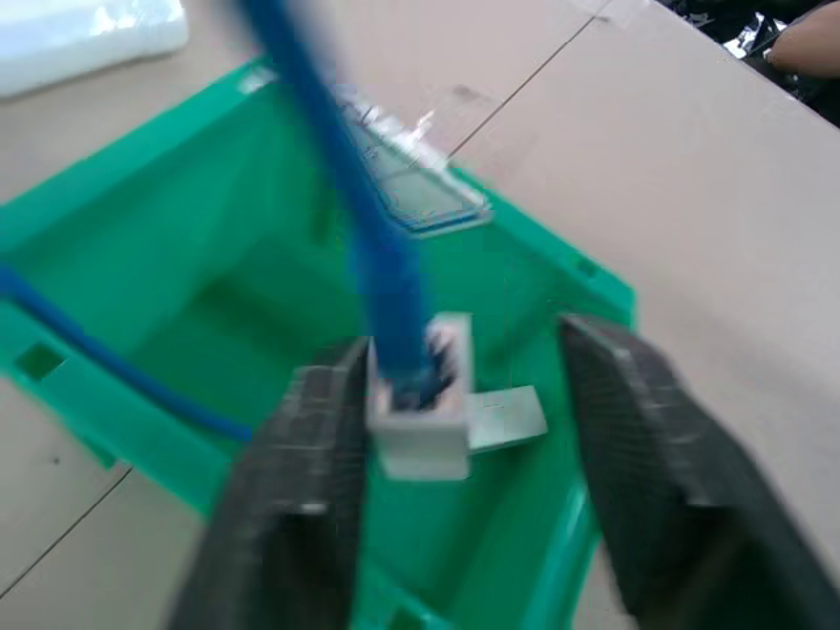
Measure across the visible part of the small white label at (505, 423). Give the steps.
Physical span ≈ 2.0 cm
Opposite edges: (499, 390), (509, 444)
Span in pixels = √((509 - 499)² + (444 - 390)²) = 55 px
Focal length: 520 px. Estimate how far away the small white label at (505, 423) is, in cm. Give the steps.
Distance = focal length × physical span / span in pixels = 520 × 2.0 / 55 = 18.9 cm
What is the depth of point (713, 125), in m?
0.404
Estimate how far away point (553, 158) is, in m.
0.325
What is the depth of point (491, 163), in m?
0.307
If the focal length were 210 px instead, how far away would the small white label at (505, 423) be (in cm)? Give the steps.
Distance = focal length × physical span / span in pixels = 210 × 2.0 / 55 = 7.6 cm
